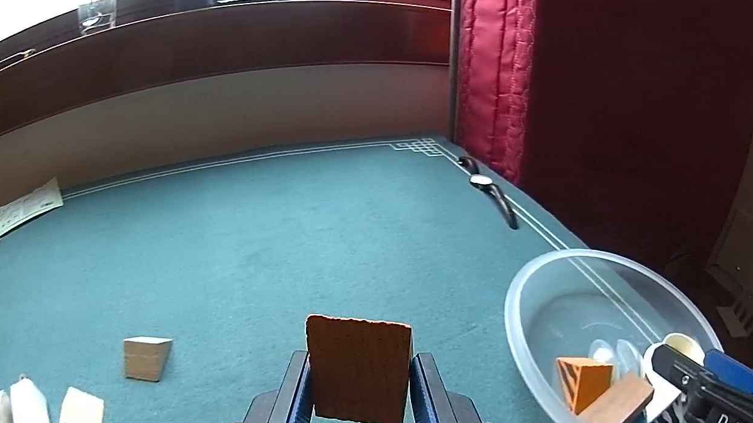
(1) I'm about to grab the wooden block at pixel (360, 361). How wide is it?
(A) 122 mm
(B) 29 mm
(C) 252 mm
(D) 59 mm
Solution: B
